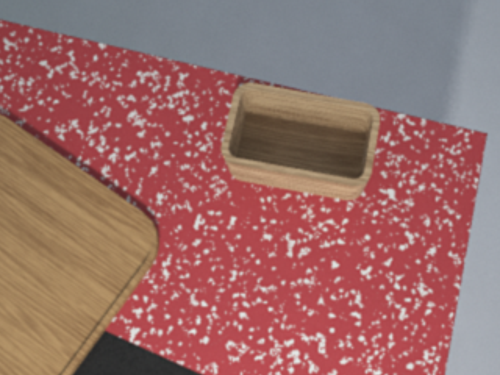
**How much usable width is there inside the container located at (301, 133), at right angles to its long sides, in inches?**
3.2

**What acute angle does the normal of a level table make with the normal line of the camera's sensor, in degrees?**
15

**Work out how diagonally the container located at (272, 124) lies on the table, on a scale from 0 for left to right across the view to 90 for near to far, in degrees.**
12

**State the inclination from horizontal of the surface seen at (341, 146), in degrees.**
0

